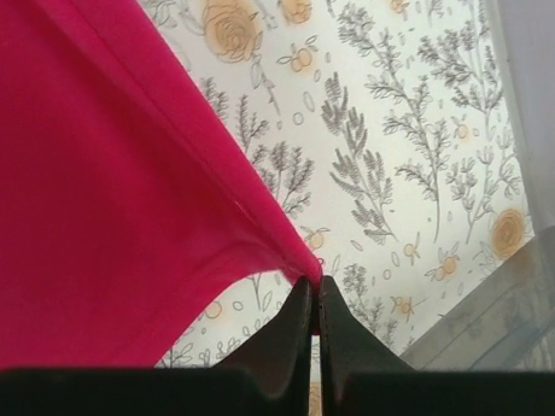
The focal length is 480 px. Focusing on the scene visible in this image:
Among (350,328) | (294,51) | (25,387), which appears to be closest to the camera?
(25,387)

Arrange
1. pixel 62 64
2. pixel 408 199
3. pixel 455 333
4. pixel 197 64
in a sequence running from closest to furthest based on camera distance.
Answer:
pixel 62 64 → pixel 197 64 → pixel 408 199 → pixel 455 333

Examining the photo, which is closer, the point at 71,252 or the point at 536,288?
the point at 71,252

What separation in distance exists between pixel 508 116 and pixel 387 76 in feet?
0.383

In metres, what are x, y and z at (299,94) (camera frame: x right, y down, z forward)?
(0.012, -0.061, 0.256)

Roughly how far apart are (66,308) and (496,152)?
0.291 m

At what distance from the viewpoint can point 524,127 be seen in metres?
0.347

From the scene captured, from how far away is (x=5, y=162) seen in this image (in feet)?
0.638

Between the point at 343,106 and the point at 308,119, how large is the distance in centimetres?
2.4

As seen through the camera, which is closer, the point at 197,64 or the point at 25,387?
the point at 25,387

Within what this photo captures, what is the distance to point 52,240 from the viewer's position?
0.678ft

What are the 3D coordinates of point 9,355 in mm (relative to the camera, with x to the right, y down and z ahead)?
(-114, 63, 210)

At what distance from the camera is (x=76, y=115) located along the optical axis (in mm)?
199

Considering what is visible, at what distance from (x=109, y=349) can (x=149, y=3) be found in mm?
158

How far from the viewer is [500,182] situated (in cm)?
33.9

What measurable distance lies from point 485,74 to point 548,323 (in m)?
0.174

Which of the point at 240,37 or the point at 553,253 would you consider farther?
the point at 553,253

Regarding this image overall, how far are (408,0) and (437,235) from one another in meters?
0.151

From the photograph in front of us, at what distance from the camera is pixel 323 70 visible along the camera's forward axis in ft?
0.854

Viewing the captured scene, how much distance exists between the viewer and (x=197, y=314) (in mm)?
239

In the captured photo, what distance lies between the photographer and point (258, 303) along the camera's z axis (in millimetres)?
261

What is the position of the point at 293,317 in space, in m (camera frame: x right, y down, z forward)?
(0.004, 0.024, 0.105)

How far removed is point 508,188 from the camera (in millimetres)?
345
